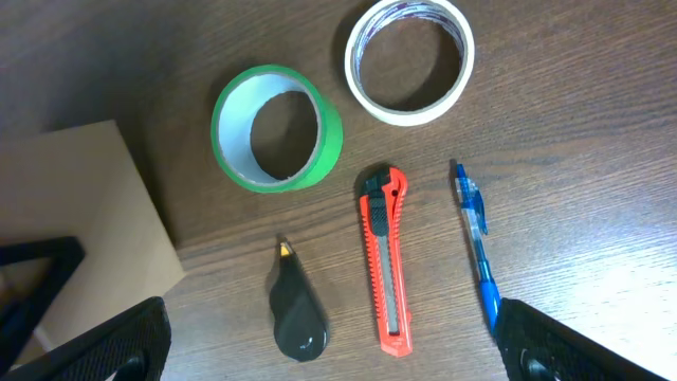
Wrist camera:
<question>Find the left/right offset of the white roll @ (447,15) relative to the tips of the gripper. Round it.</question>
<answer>8 cm to the right to line up with the white roll @ (447,15).</answer>
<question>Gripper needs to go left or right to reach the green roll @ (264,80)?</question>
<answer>The green roll @ (264,80)? left.</answer>
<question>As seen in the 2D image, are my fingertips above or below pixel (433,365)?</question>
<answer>The fingertips appear above pixel (433,365) in the 2D image.</answer>
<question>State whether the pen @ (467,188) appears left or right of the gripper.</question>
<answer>Right.</answer>
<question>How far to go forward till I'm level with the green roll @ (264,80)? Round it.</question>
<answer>I'd say 19 cm.</answer>
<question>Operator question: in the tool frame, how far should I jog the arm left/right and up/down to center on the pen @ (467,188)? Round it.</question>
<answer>To center the pen @ (467,188) on the tool axis, the gripper moves 10 cm to the right and 3 cm down.</answer>
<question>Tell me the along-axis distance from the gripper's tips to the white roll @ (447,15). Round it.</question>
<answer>That'd be 20 cm.</answer>
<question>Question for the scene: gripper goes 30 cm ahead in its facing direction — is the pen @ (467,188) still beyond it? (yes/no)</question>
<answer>No</answer>
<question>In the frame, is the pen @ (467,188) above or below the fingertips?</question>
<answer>In the frame, the pen @ (467,188) is above the fingertips.</answer>
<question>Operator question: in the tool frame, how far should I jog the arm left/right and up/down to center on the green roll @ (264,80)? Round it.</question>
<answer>To line the gripper up with the green roll @ (264,80) in its own frame, it should move 5 cm to the left and 4 cm up.</answer>
